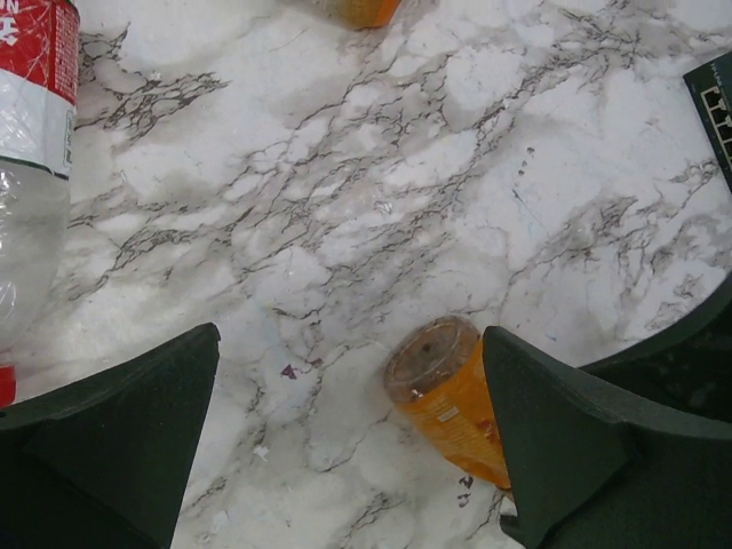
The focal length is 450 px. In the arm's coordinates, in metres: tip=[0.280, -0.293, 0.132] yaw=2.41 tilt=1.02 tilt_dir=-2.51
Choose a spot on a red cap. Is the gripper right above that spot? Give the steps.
Red cap: at (6, 371)
Where the gripper would land: (294, 334)
Error right in the image: about -0.128 m
Error up in the image: about -0.014 m
Image right, in the arm's axes = (cos(yaw), sin(yaw)) = (cos(2.41), sin(2.41)) = (-0.744, 0.668)
Image up, in the arm's axes = (-sin(yaw), cos(yaw)) = (-0.668, -0.744)
Move = error right * image right + error up * image up = -0.128 * (-0.744, 0.668) + (-0.014) * (-0.668, -0.744) = (0.105, -0.075) m
Target = tip + move = (0.280, -0.293) + (0.105, -0.075) = (0.385, -0.368) m
Length of the move = sqrt(0.105^2 + (-0.075)^2) = 0.129 m
Lined up (within 0.02 m)? 0.129 >= 0.02, so no
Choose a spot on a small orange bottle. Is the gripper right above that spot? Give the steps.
Small orange bottle: at (372, 20)
Where the gripper would land: (294, 334)
Error right in the image: about 0.038 m
Error up in the image: about 0.188 m
Image right, in the arm's axes = (cos(yaw), sin(yaw)) = (cos(2.41), sin(2.41)) = (-0.744, 0.668)
Image up, in the arm's axes = (-sin(yaw), cos(yaw)) = (-0.668, -0.744)
Move = error right * image right + error up * image up = 0.038 * (-0.744, 0.668) + 0.188 * (-0.668, -0.744) = (-0.154, -0.114) m
Target = tip + move = (0.280, -0.293) + (-0.154, -0.114) = (0.126, -0.407) m
Length of the move = sqrt((-0.154)^2 + (-0.114)^2) = 0.192 m
Lined up (within 0.02 m)? 0.192 >= 0.02, so no
